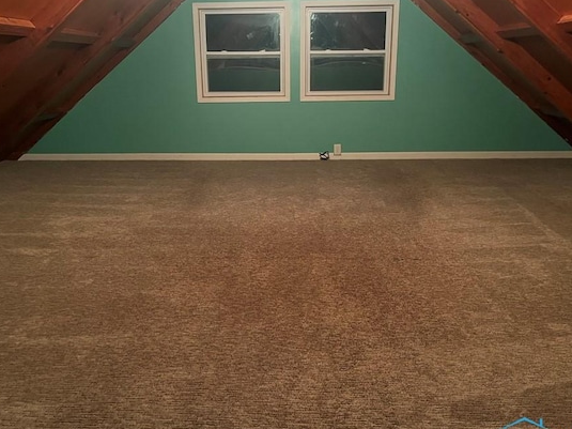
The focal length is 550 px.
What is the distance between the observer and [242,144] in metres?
5.39

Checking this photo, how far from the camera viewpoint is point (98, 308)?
2283 millimetres

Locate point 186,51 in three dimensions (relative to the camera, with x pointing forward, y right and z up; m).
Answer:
(5.21, -0.94, 1.54)

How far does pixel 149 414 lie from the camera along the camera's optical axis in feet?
5.33

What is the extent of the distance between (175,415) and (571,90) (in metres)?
3.81

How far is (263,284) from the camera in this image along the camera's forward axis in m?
2.53

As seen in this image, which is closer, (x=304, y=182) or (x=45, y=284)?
(x=45, y=284)

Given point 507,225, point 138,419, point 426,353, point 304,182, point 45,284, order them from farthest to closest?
point 304,182 → point 507,225 → point 45,284 → point 426,353 → point 138,419

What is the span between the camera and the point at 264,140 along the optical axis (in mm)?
5380

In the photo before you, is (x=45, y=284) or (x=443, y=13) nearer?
(x=45, y=284)

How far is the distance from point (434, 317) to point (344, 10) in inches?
144

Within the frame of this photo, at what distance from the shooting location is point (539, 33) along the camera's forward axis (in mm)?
3345

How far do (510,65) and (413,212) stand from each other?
1855 millimetres

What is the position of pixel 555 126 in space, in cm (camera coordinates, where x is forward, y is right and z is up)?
(525, 253, 83)

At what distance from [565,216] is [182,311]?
2.49m

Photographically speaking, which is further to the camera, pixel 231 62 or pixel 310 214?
pixel 231 62

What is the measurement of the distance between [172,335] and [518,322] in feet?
4.37

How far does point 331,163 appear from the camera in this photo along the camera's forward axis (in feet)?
17.1

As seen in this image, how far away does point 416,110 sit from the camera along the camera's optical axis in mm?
5291

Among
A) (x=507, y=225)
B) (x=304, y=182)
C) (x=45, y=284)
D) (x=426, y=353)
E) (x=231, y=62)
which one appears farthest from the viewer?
(x=231, y=62)

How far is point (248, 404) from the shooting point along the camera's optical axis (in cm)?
166

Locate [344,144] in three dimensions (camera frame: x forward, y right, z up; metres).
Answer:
(5.37, 0.57, 0.67)

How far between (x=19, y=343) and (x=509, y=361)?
68.4 inches
